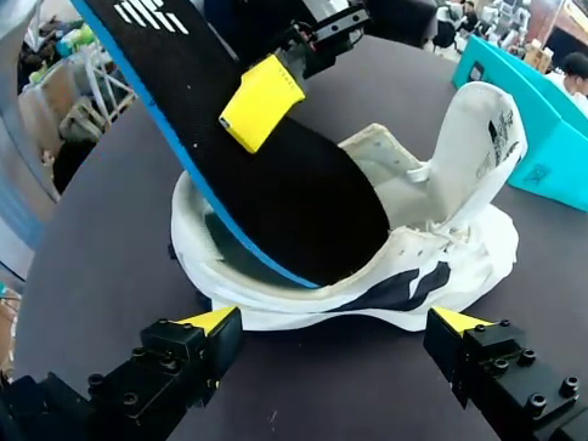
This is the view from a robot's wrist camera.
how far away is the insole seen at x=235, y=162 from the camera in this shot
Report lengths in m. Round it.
0.09 m

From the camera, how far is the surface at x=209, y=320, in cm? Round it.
9 cm

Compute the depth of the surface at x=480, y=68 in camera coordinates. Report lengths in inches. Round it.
13 in

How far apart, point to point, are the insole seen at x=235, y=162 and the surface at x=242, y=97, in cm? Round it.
3 cm

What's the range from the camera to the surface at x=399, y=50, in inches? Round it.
22 in

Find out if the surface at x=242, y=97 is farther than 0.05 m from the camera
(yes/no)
Yes

